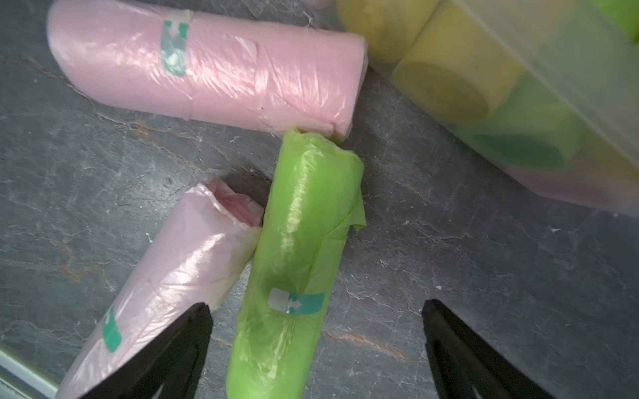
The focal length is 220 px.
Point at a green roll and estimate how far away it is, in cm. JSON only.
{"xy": [316, 204], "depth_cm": 10.5}
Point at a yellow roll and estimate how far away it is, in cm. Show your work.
Pixel: (458, 73)
Edge pixels: (416, 39), (502, 103)
Size in the image = sqrt((502 - 416)^2 + (103 - 39)^2) = 107 px
Actual size ≈ 4.8 cm
Distance from the camera = focal length * actual size / size in the image = 220 * 4.8 / 107 = 9.9 cm
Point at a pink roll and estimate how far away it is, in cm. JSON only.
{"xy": [265, 76], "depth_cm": 10.3}
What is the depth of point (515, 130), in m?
0.111
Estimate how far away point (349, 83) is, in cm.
10.3
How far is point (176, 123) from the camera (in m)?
0.146
